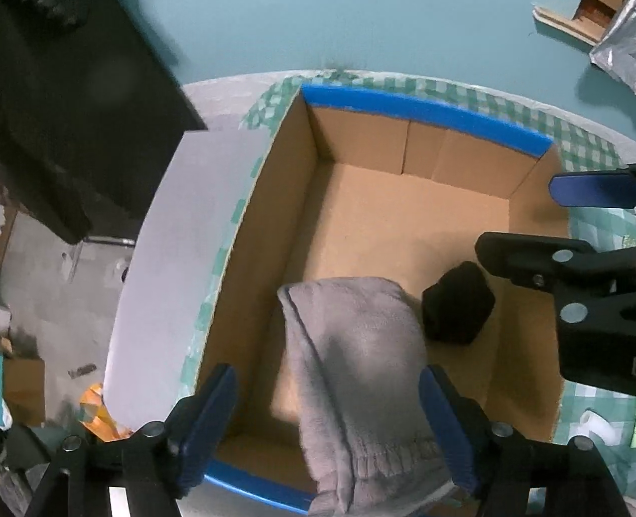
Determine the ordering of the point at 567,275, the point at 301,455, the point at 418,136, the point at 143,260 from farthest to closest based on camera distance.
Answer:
1. the point at 143,260
2. the point at 418,136
3. the point at 301,455
4. the point at 567,275

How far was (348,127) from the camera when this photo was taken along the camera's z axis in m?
0.269

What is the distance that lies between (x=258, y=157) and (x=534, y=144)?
0.292m

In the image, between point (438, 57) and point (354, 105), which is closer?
point (354, 105)

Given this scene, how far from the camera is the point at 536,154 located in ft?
0.680

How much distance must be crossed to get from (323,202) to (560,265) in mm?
259

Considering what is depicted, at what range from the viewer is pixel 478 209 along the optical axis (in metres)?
0.290

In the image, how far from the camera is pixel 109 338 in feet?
3.527

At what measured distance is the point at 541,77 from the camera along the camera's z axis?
1.854 feet

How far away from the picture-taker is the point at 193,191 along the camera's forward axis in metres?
0.345

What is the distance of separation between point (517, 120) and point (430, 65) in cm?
28.5

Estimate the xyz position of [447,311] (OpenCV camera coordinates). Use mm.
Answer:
(106, 42, 233)

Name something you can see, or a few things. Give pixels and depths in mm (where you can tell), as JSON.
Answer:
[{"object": "grey fleece cloth", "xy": [358, 379]}, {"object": "grey board", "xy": [187, 268], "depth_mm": 313}]

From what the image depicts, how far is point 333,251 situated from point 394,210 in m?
0.076

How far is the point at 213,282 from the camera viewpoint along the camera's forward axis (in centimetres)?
30.5

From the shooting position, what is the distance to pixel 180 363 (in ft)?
0.921

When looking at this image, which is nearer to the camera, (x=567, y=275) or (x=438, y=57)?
(x=567, y=275)

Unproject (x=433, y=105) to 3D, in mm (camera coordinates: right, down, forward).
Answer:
(89, -122, 210)
